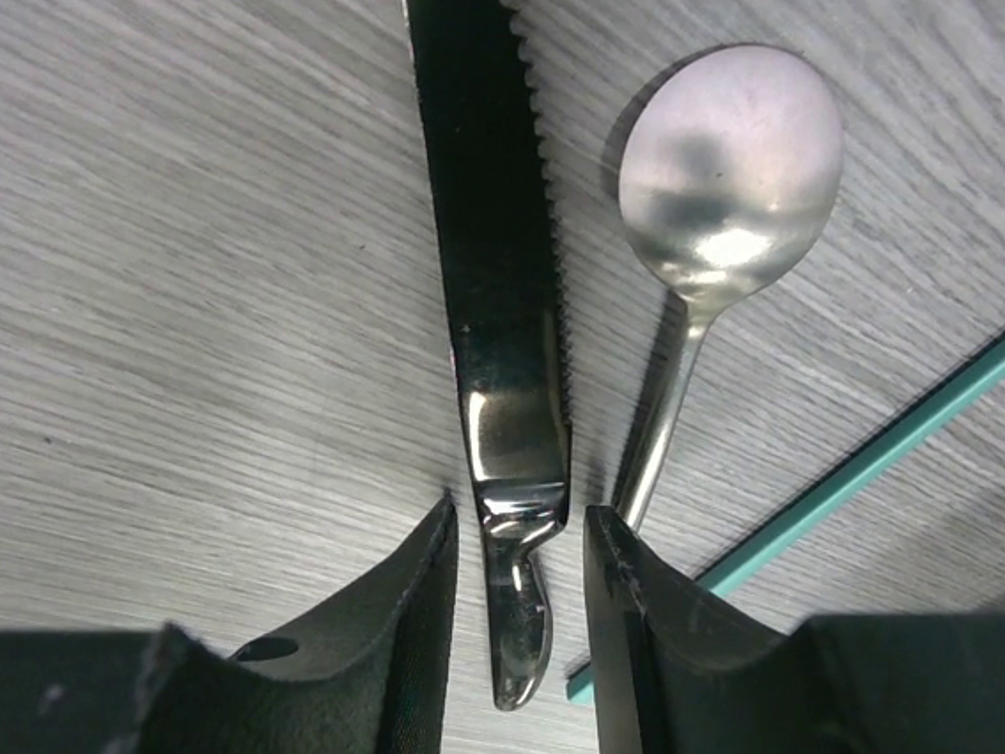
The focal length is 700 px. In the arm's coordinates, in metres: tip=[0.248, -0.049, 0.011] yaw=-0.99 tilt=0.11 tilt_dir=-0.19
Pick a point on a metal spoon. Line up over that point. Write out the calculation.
Metal spoon: pixel (727, 139)
Going straight down, the gripper lands at: (526, 509)
Gap right in the image ≈ 0.027 m
Gap up in the image ≈ 0.080 m
Image right, in the arm's axes = (cos(yaw), sin(yaw)) = (cos(-0.99), sin(-0.99)) = (0.549, -0.836)
Image up, in the arm's axes = (-sin(yaw), cos(yaw)) = (0.836, 0.549)
Move = gap right × image right + gap up × image up = 0.027 × (0.549, -0.836) + 0.080 × (0.836, 0.549) = (0.082, 0.021) m
New position = tip + move = (0.248, -0.049) + (0.082, 0.021) = (0.330, -0.028) m
Length of the move = √(0.082² + 0.021²) = 0.085 m
Lined up already (within 0.02 m)? 0.085 ≥ 0.02, so no
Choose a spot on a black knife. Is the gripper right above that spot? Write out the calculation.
Black knife: pixel (497, 314)
Going straight down, the gripper lands at: (526, 509)
Gap right in the image ≈ -0.004 m
Gap up in the image ≈ 0.055 m
Image right, in the arm's axes = (cos(yaw), sin(yaw)) = (cos(-0.99), sin(-0.99)) = (0.549, -0.836)
Image up, in the arm's axes = (-sin(yaw), cos(yaw)) = (0.836, 0.549)
Move = gap right × image right + gap up × image up = -0.004 × (0.549, -0.836) + 0.055 × (0.836, 0.549) = (0.044, 0.034) m
New position = tip + move = (0.248, -0.049) + (0.044, 0.034) = (0.292, -0.015) m
Length of the move = √(0.044² + 0.034²) = 0.056 m
Lined up (within 0.02 m)? 0.056 ≥ 0.02, so no
